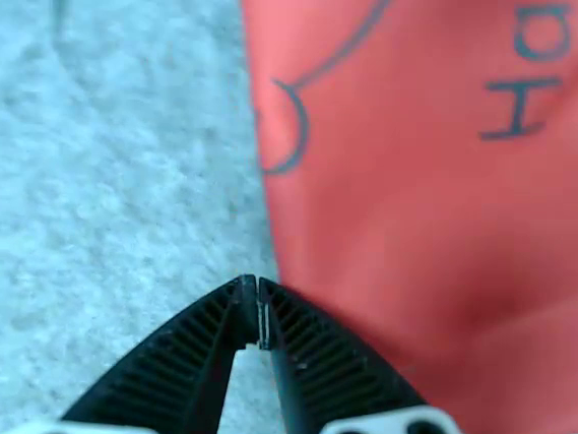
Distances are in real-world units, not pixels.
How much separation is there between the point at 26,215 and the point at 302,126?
0.082m

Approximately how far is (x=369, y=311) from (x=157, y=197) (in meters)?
0.069

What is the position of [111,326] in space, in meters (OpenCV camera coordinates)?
(-0.054, 0.033, 0.139)

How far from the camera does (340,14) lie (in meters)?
0.118

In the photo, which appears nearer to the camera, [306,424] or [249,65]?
[306,424]

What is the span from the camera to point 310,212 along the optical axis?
129mm

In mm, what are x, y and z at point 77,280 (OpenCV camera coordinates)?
(-62, 19, 135)

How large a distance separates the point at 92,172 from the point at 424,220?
0.094m

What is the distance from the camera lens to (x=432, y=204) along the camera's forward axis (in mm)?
130

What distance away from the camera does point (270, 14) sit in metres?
0.118

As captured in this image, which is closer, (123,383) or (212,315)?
(123,383)

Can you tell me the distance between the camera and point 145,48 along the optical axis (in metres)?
0.125

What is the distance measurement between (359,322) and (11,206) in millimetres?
105

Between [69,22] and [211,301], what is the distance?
0.083 metres

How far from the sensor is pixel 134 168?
0.130 metres

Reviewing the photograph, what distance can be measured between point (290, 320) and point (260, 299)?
0.013 m

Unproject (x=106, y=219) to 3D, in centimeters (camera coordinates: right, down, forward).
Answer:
(-5.3, 0.1, 13.2)

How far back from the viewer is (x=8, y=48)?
122 mm

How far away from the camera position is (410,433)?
0.254ft

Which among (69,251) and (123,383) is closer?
(123,383)

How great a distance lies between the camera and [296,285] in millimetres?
133
